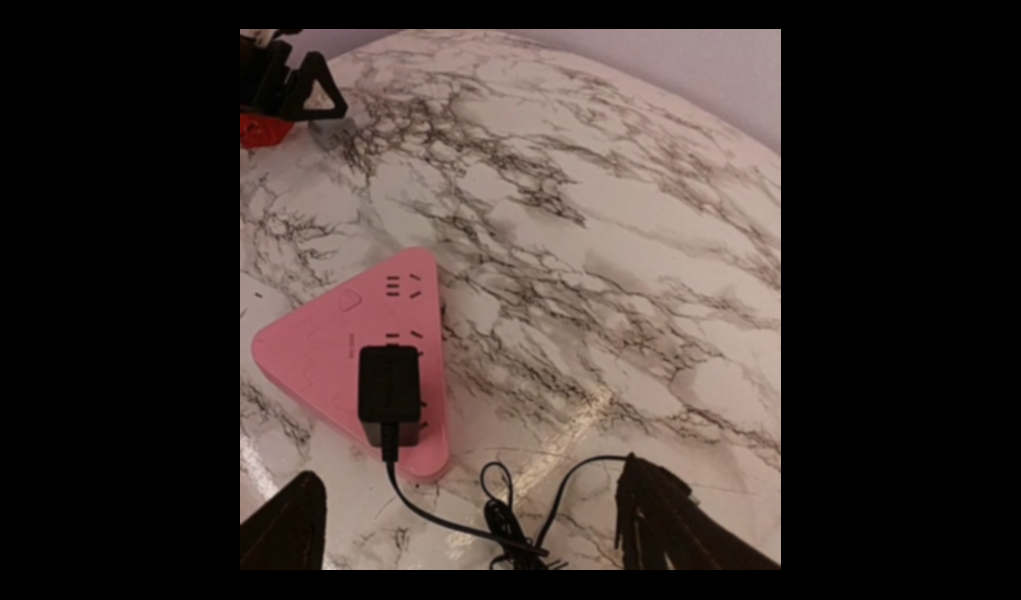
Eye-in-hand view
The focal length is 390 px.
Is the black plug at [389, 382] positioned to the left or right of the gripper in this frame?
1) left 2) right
1) left
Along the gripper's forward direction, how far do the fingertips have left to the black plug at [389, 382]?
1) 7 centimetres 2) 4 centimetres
1) 7 centimetres
